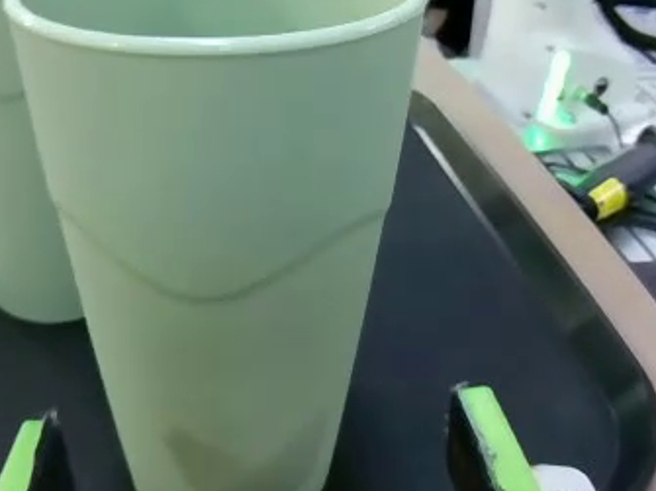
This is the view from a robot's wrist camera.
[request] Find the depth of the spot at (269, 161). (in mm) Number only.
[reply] 118
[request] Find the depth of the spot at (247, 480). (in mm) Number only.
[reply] 184
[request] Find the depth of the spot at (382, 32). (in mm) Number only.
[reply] 115
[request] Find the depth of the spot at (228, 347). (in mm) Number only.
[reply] 146
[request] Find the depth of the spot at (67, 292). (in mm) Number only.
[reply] 269
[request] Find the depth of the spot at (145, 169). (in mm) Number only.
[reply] 117
